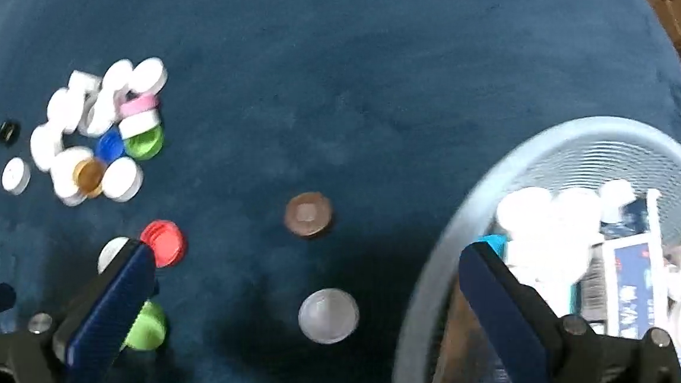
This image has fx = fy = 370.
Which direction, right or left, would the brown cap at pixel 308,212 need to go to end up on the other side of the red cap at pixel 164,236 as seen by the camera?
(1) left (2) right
1
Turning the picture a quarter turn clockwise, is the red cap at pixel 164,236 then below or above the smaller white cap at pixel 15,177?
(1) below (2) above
1
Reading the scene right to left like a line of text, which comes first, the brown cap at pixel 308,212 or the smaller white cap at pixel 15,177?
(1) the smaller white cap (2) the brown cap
2
